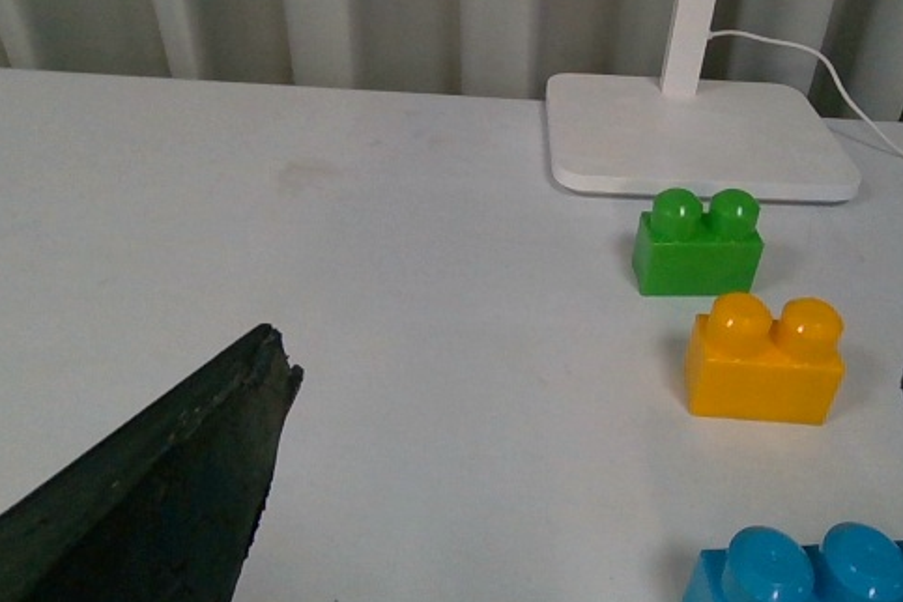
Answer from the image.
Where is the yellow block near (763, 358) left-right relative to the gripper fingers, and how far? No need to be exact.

My estimate is 10 cm to the right.

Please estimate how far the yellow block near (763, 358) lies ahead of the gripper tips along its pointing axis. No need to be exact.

I'd say 17 cm.

